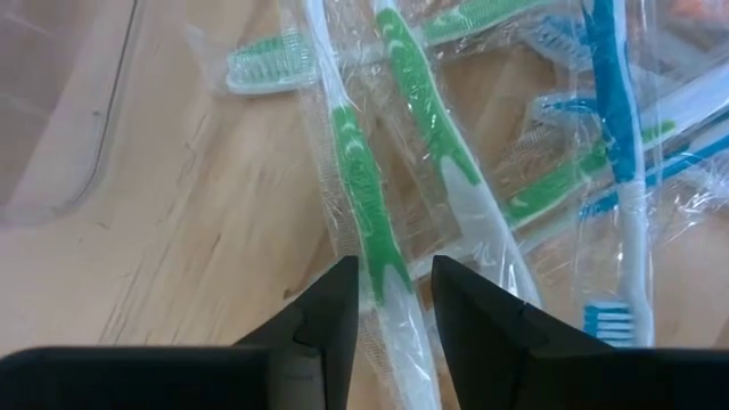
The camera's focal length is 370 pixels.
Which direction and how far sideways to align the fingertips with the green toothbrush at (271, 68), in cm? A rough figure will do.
4 cm to the left
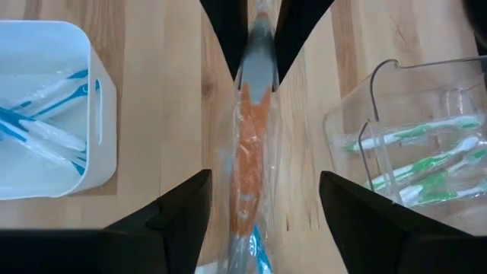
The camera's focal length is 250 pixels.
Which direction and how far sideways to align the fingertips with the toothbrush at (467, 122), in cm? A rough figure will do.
29 cm to the right
